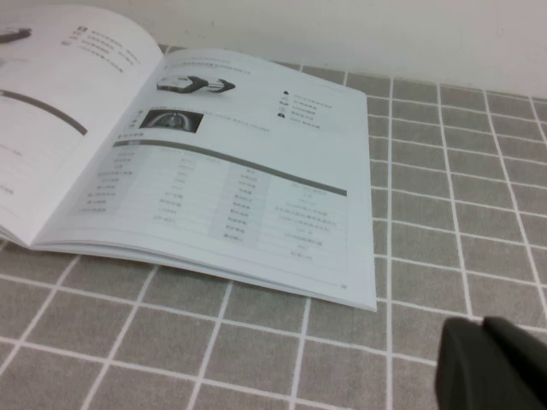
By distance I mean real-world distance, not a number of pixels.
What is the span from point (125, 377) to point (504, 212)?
30.9 cm

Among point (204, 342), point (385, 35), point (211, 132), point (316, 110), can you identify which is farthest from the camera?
point (385, 35)

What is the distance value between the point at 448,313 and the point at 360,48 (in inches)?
13.23

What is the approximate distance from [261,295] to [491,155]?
277 millimetres

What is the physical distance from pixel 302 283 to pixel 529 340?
0.743ft

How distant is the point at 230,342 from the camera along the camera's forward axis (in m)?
0.293

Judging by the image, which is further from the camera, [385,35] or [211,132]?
[385,35]

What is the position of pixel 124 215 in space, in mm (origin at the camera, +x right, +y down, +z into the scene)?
(-94, 0, 332)

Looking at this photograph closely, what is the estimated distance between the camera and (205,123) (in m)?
0.416

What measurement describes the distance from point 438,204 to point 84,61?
1.071 feet

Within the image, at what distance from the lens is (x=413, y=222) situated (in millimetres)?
391

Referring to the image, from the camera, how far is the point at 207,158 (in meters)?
0.381

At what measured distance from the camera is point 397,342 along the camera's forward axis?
12.09 inches

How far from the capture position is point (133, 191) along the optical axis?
0.350m

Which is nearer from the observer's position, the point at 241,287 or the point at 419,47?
the point at 241,287

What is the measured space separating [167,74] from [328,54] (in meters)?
0.184

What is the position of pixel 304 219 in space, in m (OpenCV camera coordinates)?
(0.023, 0.003, 0.360)

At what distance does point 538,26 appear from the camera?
20.65 inches

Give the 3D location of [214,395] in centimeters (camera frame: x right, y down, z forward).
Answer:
(-2.9, 9.2, 26.9)

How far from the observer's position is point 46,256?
326 millimetres

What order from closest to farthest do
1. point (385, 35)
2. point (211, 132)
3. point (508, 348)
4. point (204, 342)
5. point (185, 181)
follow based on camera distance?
point (508, 348)
point (204, 342)
point (185, 181)
point (211, 132)
point (385, 35)

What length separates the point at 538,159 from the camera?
0.479 m
